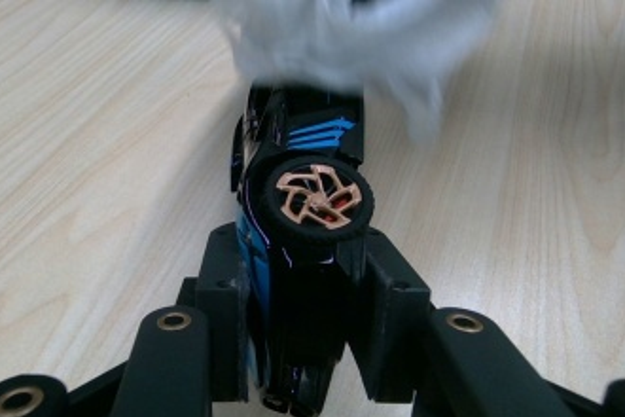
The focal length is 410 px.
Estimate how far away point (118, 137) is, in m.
0.190
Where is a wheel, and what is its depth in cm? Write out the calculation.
Location: (317, 205)
Edge pixels: (264, 199), (372, 199)
Apparent size = 372 - 264 = 108 px
Real size: about 2.0 cm
Depth = focal length * real size / apparent size = 410 * 2.0 / 108 = 7.6 cm
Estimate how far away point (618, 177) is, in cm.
16.7
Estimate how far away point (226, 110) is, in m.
0.198
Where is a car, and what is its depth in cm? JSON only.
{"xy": [300, 188], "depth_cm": 7.5}
